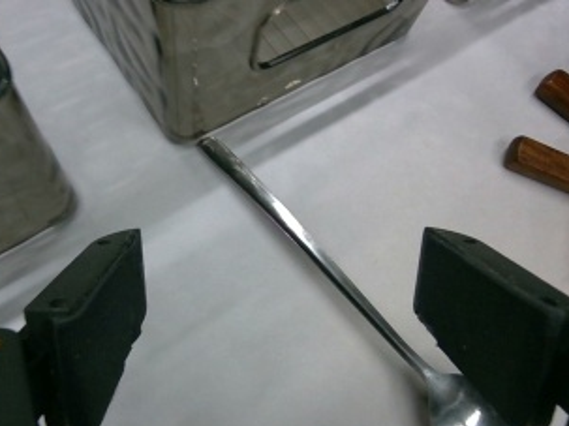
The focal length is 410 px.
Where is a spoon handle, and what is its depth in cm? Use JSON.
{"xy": [226, 160], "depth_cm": 18.0}
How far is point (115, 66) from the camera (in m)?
0.192
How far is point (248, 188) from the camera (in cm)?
17.8
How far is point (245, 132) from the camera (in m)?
0.189
